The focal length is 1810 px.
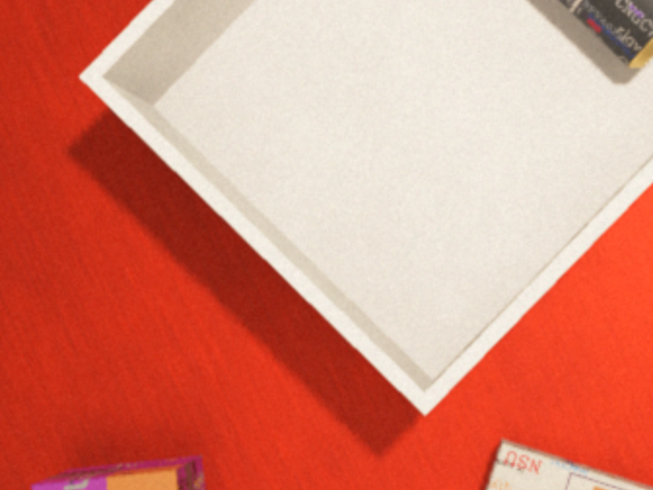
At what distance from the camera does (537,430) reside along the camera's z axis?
85.5cm

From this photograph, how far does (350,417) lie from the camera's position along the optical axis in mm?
863

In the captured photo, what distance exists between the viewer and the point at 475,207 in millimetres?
858

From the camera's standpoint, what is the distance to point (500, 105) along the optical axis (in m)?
0.858

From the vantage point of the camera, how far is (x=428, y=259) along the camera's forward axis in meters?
0.859

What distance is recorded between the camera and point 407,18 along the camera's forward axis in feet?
2.833

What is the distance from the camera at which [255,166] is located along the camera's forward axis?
0.868m

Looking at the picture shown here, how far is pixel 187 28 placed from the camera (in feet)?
2.652
